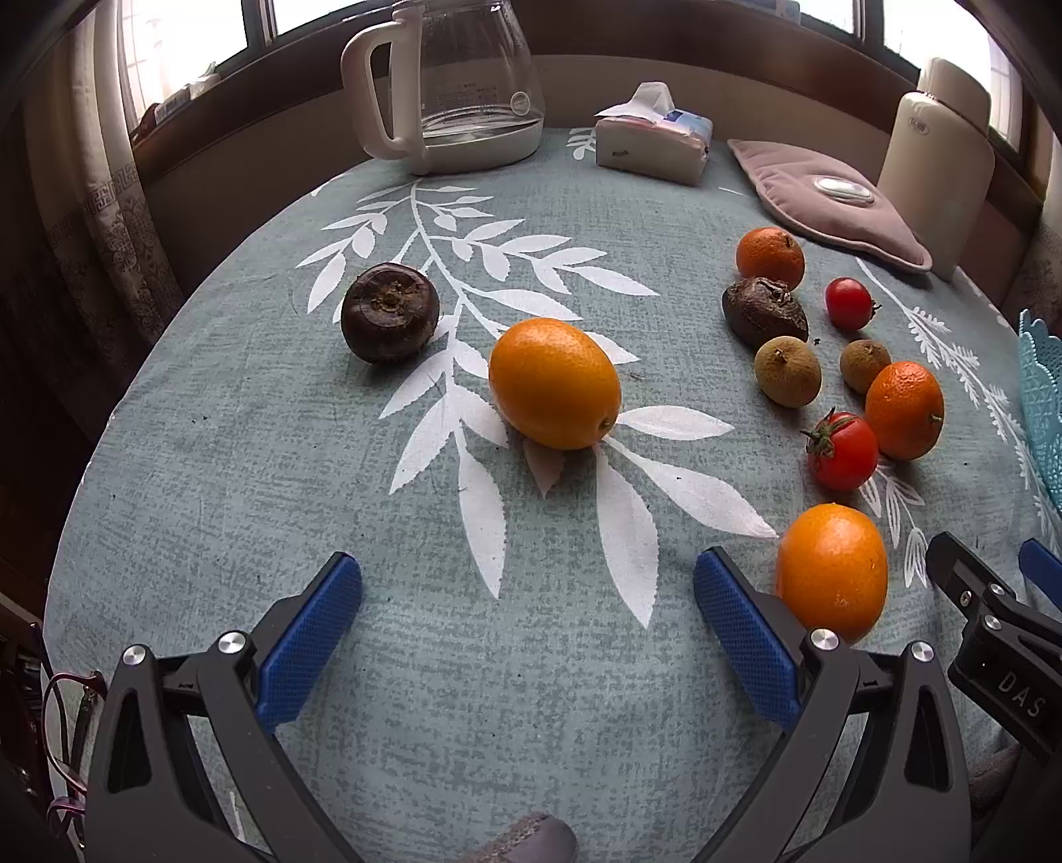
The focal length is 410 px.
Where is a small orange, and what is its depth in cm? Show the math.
Pixel: (555, 385)
Endpoints: (503, 333), (604, 434)
Apparent size = √((604 − 503)² + (434 − 333)²) = 143 px
True size ≈ 4.2 cm
Depth = focal length × true size ÷ apparent size = 410 × 4.2 ÷ 143 = 12.0 cm
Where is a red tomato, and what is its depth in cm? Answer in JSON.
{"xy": [842, 445], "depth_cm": 10.5}
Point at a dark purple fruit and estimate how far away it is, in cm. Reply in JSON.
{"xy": [389, 316], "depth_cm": 14.9}
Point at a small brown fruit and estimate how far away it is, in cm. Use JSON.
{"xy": [787, 366], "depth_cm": 12.7}
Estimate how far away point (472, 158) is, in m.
0.300
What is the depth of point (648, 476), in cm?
12.6
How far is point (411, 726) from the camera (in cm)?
8.3
